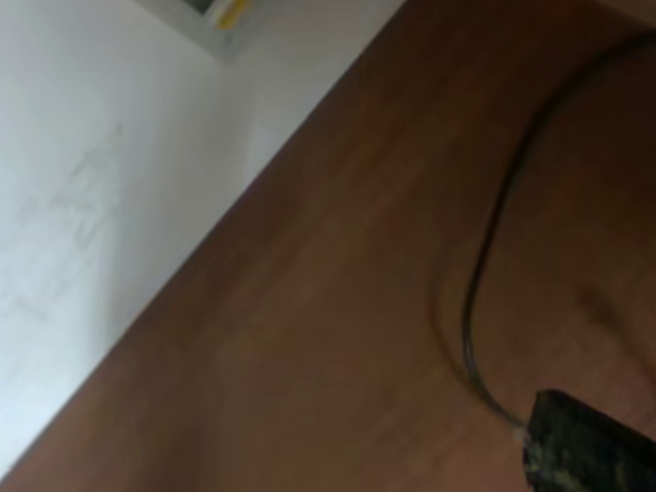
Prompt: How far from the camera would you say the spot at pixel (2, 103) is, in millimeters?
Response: It's 428 millimeters away.

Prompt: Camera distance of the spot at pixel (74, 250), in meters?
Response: Depth: 0.567 meters.

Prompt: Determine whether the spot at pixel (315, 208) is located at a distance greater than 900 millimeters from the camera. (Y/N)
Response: N

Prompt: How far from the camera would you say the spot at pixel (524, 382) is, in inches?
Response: That's 18.6 inches.

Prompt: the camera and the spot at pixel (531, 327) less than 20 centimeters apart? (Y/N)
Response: N

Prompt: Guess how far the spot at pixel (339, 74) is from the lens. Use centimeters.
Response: 62.8 centimeters from the camera.

